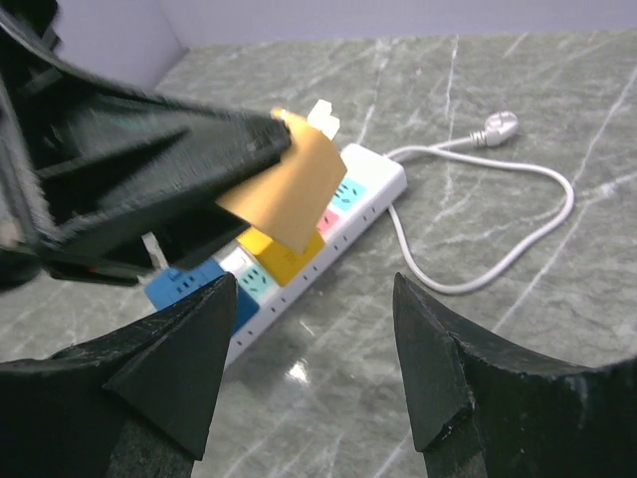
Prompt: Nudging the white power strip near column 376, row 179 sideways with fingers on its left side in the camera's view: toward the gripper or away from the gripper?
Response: away from the gripper

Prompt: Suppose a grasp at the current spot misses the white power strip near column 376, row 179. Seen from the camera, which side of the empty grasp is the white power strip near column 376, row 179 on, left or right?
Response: right

